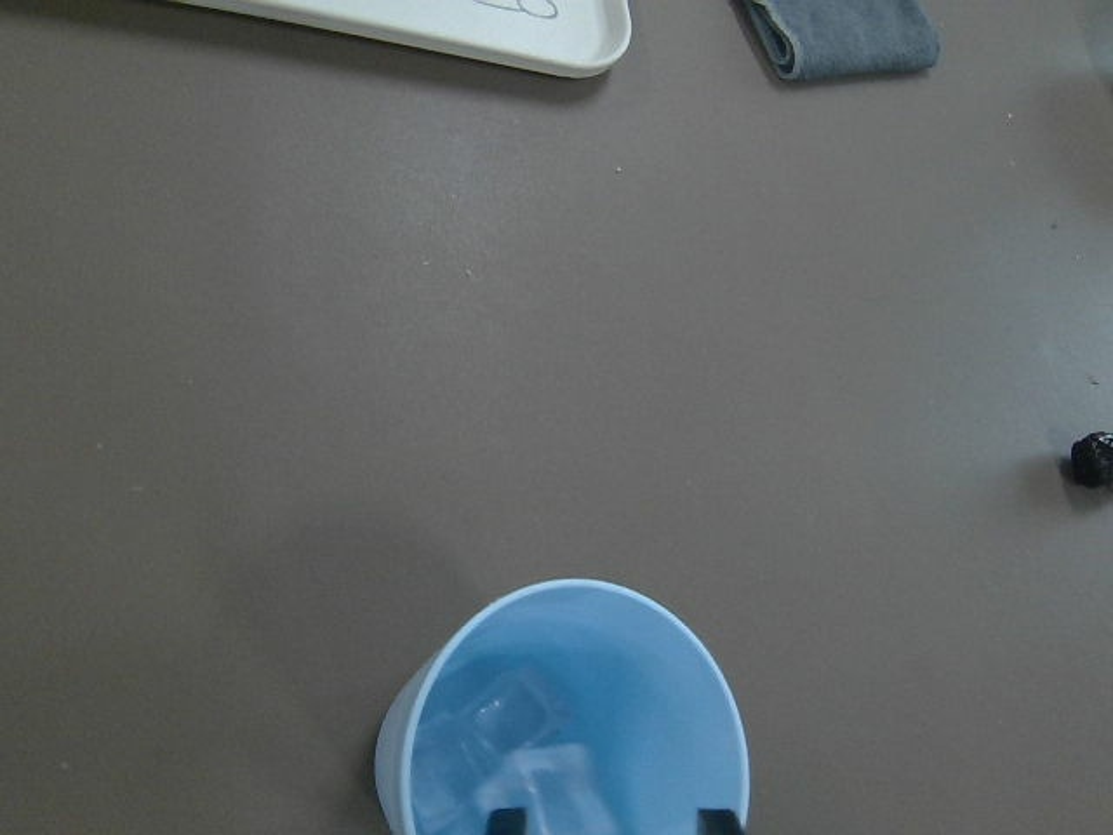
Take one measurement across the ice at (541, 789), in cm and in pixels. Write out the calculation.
Actual span ≈ 3.3 cm
Opposite edges: (479, 789), (599, 789)
Apparent span = 599 - 479 = 120 px
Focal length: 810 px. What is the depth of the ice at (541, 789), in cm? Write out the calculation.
Distance from the camera = focal length * actual span / apparent span = 810 * 3.3 / 120 = 22.3 cm
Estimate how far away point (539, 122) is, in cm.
32.9
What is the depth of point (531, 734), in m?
0.23
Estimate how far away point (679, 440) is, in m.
0.30
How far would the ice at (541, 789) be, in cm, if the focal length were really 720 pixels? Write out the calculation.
Distance from the camera = focal length * actual span / apparent span = 720 * 3.3 / 120 = 19.8 cm
